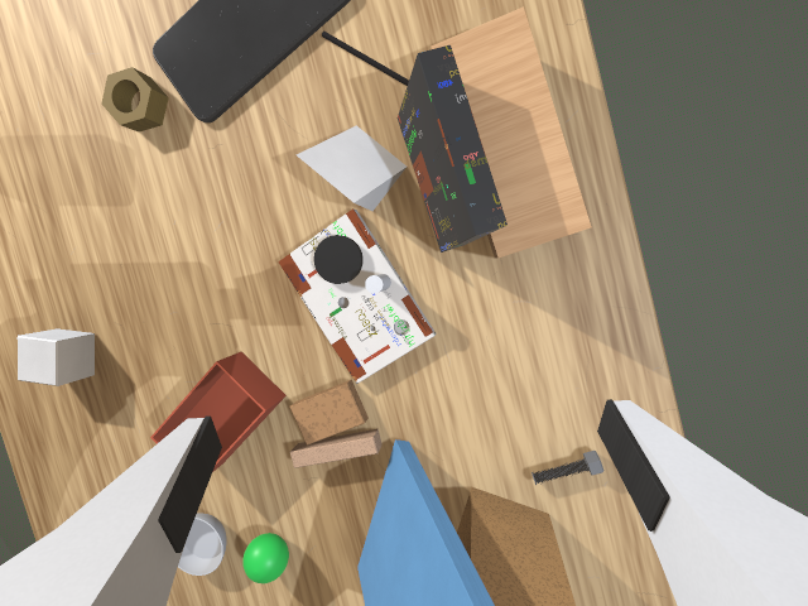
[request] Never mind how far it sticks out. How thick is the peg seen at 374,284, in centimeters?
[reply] 1.3 cm
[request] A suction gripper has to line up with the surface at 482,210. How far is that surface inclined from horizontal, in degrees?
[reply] 18 deg
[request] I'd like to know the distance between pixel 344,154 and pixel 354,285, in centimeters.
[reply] 9.5 cm
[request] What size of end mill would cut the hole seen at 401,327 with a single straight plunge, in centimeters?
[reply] 1.2 cm
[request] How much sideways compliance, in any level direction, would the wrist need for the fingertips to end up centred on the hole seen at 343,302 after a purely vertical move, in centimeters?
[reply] 8.5 cm
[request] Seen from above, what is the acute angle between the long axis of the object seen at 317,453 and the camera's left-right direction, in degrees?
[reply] 14 deg
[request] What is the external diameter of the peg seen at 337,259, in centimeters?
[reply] 3.7 cm
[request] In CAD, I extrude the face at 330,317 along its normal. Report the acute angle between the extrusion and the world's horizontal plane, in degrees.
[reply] 90 deg
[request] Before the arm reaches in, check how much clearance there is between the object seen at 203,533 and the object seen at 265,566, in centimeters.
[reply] 2.1 cm
